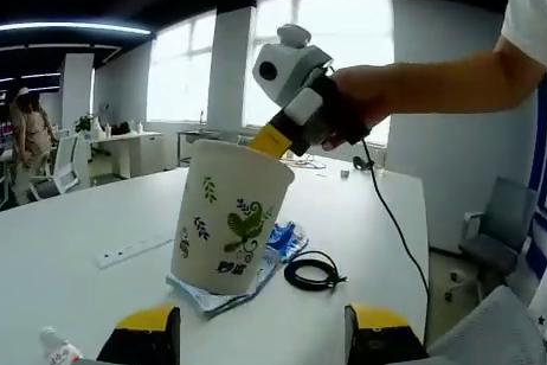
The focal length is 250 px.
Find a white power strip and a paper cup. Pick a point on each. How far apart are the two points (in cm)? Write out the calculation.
White power strip: pixel (107, 257), depth ≈ 45.6 cm
Paper cup: pixel (236, 186), depth ≈ 12.9 cm
Difference in the image plane ≈ 35.1 cm
Depth difference = 45.6 - 12.9 = 32.7 cm
Distance = sqrt(difference in the image plane^2 + depth difference^2) = sqrt(35.1^2 + 32.7^2) = 48.0 cm
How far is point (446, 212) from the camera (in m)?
1.92
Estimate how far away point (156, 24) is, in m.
3.51
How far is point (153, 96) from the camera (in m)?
4.08
